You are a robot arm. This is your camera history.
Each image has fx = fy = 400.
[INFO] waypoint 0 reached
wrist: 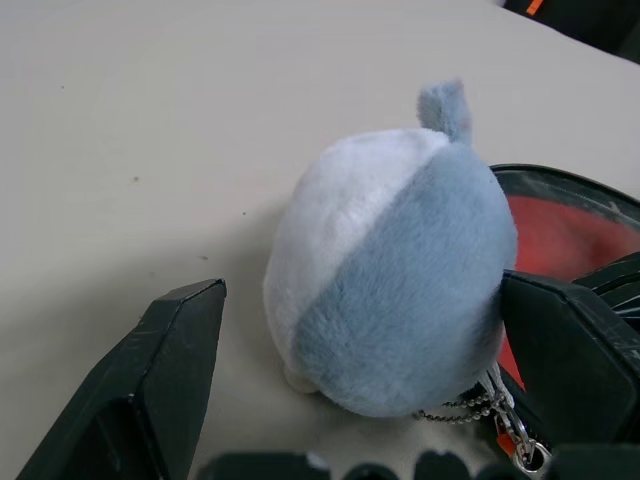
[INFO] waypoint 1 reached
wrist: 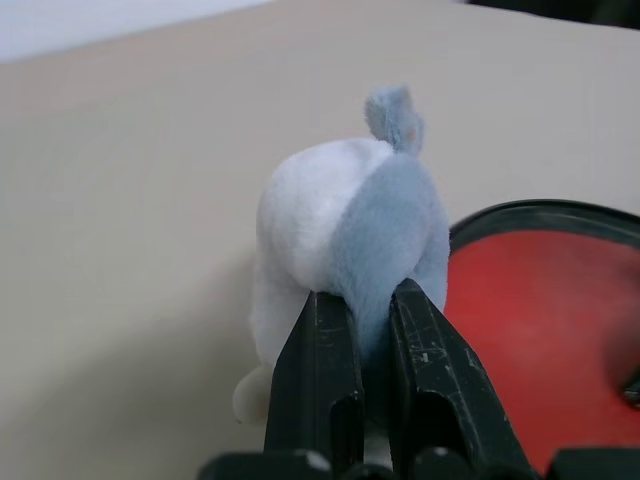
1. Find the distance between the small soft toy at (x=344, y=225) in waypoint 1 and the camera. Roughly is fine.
Estimated at 78 millimetres.
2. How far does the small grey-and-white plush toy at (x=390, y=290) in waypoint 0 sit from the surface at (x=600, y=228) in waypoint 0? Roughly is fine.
170 millimetres
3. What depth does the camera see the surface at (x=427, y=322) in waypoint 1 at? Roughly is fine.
71 millimetres or so.
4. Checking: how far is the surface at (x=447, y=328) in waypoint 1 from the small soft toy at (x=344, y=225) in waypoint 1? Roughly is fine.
Roughly 27 millimetres.
